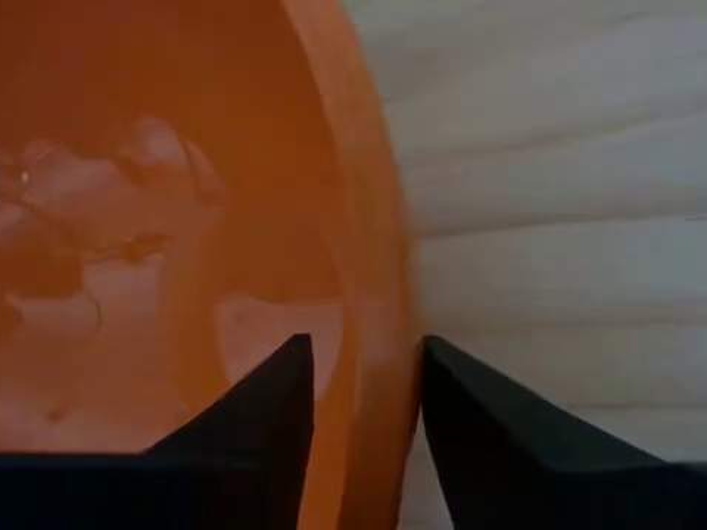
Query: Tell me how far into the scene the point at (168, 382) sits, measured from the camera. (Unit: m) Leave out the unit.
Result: 0.159
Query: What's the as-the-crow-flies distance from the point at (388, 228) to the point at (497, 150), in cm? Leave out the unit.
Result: 9.9
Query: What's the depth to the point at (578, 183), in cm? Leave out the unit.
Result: 15.5
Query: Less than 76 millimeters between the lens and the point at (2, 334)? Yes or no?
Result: No
